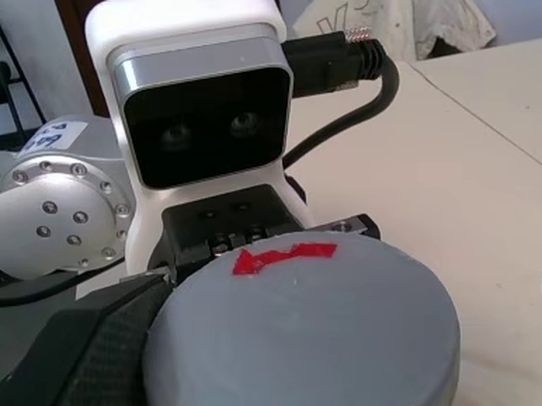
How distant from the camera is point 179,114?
5.54 inches

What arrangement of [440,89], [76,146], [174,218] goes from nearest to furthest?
1. [174,218]
2. [76,146]
3. [440,89]

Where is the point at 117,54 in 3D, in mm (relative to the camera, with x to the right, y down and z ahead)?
(-35, -34, 133)

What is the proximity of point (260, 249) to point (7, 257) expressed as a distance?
17.3 cm

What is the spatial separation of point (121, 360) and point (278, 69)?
85 mm

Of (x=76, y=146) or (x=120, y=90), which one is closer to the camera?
(x=120, y=90)

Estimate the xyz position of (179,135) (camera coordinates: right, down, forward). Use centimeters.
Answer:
(-2.4, -1.7, 14.8)

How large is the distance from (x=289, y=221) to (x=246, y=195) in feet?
0.068

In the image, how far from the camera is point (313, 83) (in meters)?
0.170

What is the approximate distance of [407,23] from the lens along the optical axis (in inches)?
49.63

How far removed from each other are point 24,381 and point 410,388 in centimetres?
4.7

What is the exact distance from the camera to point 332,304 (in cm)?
8.7

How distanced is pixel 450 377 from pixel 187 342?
1.57 inches

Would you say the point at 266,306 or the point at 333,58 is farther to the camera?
the point at 333,58

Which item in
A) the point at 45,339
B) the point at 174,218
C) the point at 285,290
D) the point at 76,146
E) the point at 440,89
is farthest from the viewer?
the point at 440,89

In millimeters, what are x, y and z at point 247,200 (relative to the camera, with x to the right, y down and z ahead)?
(-7, -1, 170)

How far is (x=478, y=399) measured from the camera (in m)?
0.281

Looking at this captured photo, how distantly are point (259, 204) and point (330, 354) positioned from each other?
0.093 m

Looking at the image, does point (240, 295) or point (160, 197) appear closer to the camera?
point (240, 295)

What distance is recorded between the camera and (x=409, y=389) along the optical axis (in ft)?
0.235

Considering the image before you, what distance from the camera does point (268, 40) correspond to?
140 millimetres

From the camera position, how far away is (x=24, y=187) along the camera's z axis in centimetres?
22.7

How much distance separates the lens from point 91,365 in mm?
68
